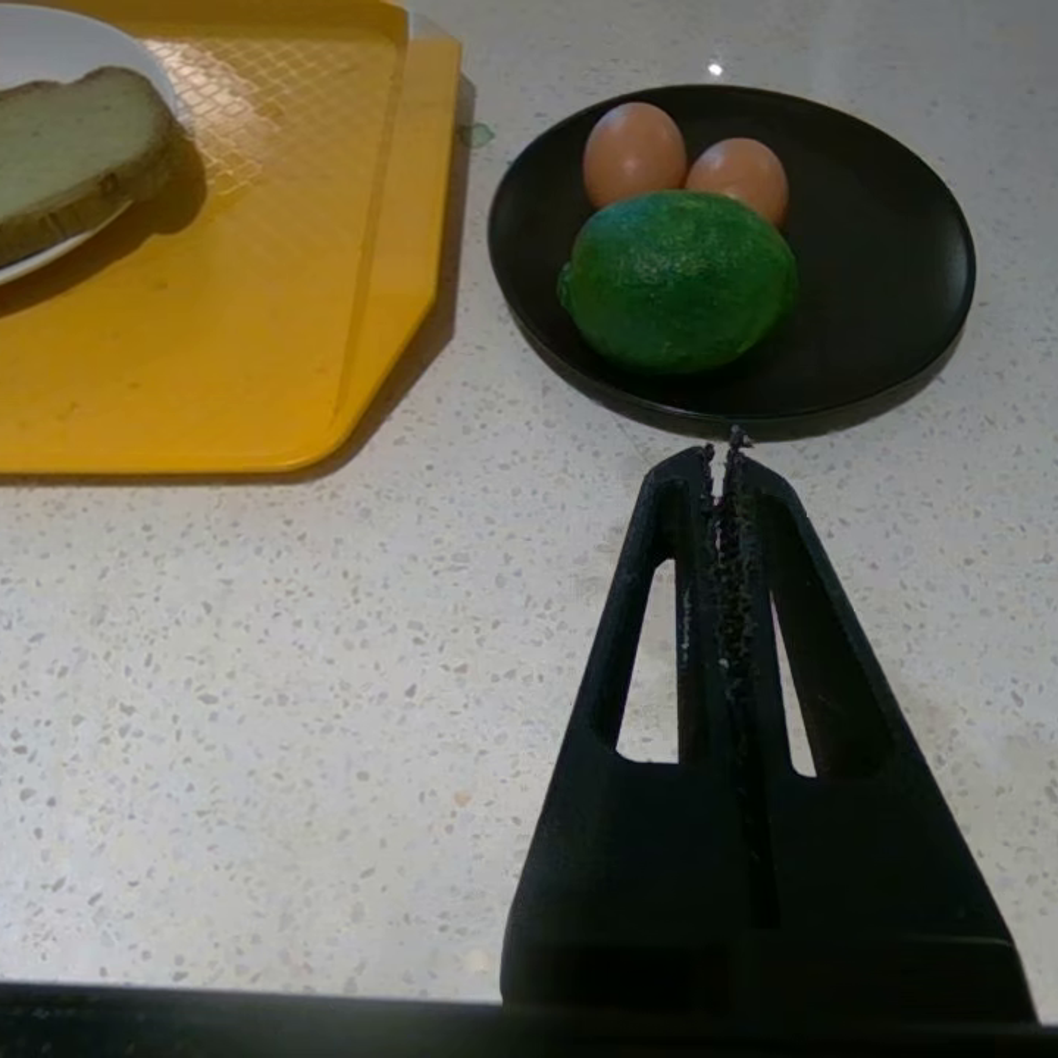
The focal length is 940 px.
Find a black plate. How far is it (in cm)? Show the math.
Position in the image: (876, 229)
Edges: (491, 257), (974, 257)
Apparent span = 974 - 491 = 483 px
Real span ~ 19.8 cm
Distance = focal length * real span / apparent span = 940 * 19.8 / 483 = 38.5 cm
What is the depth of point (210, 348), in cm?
36.9
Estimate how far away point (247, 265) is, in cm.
39.3
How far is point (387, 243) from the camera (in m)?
0.36
